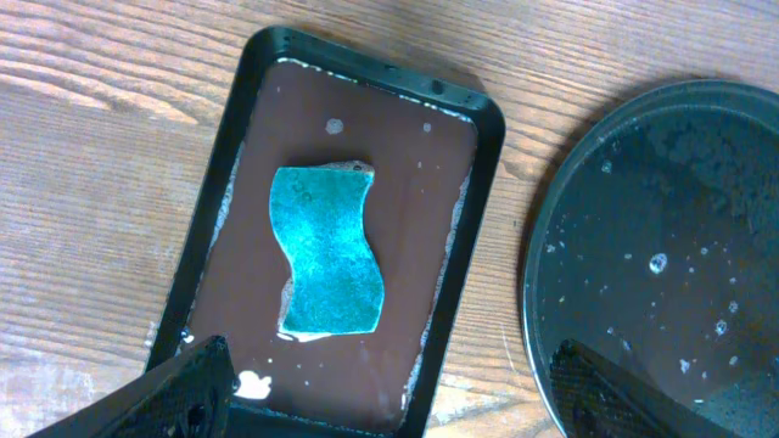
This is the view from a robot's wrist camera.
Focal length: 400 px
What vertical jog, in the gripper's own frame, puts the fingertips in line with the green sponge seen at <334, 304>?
4.0 in down
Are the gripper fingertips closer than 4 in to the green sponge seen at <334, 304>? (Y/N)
N
